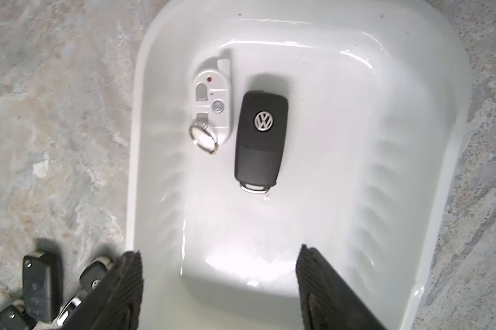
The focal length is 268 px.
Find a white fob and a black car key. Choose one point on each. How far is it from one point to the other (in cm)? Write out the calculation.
White fob: pixel (212, 106), depth ≈ 19.8 cm
Black car key: pixel (261, 140), depth ≈ 18.9 cm
Offset across the image ≈ 4.2 cm
Depth offset = 19.8 - 18.9 = 0.9 cm
Straight-line distance = sqrt(offset across the image^2 + depth offset^2) = sqrt(4.2^2 + 0.9^2) = 4.3 cm
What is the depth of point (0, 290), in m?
0.253
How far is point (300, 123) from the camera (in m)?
0.194
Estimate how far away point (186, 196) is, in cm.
21.3
